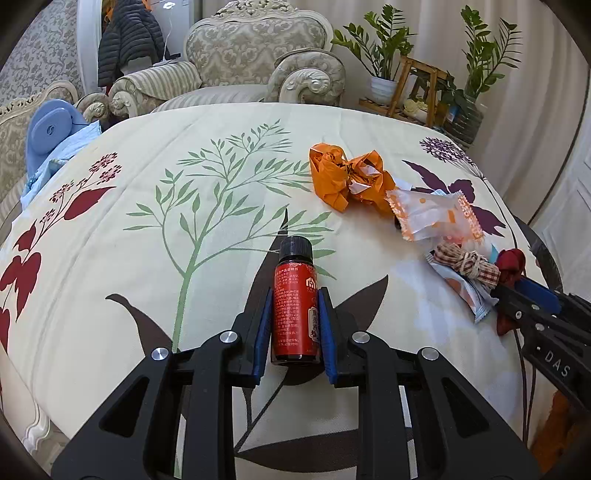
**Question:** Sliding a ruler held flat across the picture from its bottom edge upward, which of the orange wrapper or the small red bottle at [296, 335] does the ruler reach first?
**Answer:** The small red bottle

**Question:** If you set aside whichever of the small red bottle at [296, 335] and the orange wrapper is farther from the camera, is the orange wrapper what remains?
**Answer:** No

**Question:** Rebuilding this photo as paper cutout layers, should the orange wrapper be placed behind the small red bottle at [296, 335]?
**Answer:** Yes

